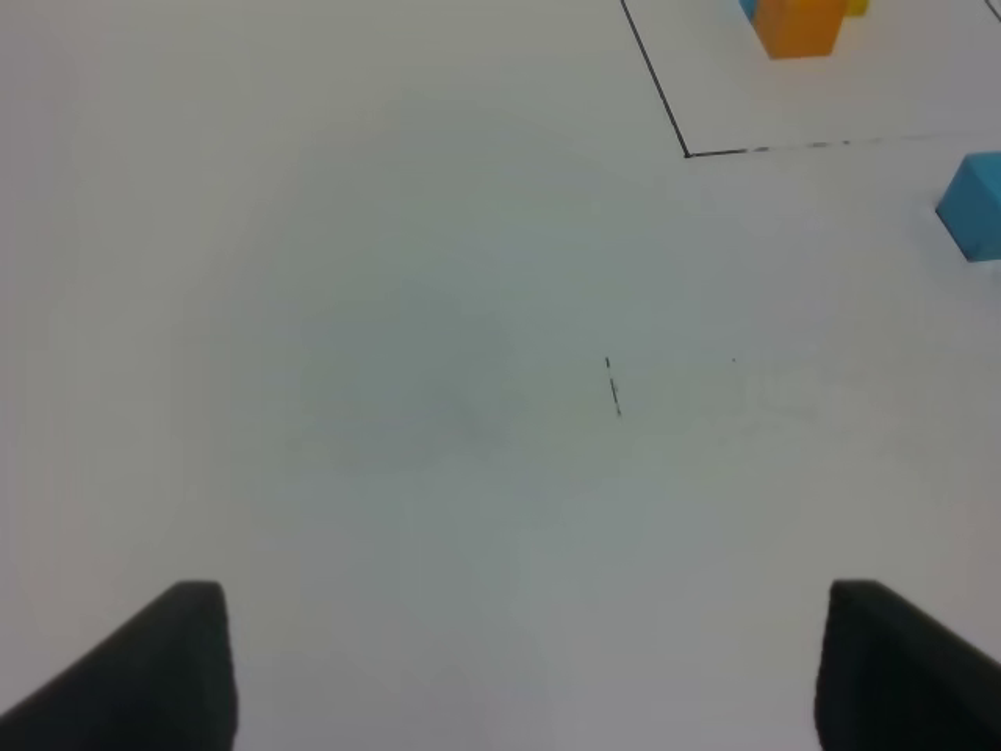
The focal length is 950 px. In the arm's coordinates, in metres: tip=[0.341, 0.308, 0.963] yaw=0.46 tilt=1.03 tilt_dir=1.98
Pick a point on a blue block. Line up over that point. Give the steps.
Blue block: pixel (978, 205)
Going straight down, the gripper lands: below the image
Gap right in the image ≈ 0.252 m
Gap up in the image ≈ 0.301 m
Image right, in the arm's axes = (cos(yaw), sin(yaw)) = (cos(0.46), sin(0.46)) = (0.896, 0.444)
Image up, in the arm's axes = (-sin(yaw), cos(yaw)) = (-0.444, 0.896)
Move = gap right · image right + gap up · image up = 0.252 · (0.896, 0.444) + 0.301 · (-0.444, 0.896) = (0.092, 0.382) m
Goal = tip + move = (0.341, 0.308) + (0.092, 0.382) = (0.433, 0.690) m
Length of the move = √(0.092² + 0.382²) = 0.393 m
Lined up already (within 0.02 m)? 0.393 ≥ 0.02, so no
